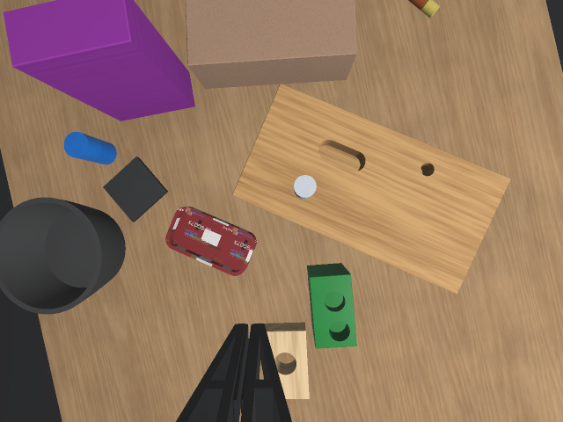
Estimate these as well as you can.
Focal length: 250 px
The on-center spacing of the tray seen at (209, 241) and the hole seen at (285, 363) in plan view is 147 millimetres.
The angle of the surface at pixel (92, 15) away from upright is 90°.
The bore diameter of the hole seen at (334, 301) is 19 millimetres.
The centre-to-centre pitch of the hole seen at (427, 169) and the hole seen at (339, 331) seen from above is 158 millimetres.
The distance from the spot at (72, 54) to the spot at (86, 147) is 96 millimetres.
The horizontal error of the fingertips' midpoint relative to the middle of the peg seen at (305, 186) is 69 millimetres.
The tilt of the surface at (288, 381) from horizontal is 0°.
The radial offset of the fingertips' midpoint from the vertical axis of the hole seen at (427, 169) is 149 millimetres.
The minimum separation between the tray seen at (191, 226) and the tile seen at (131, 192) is 26 millimetres.
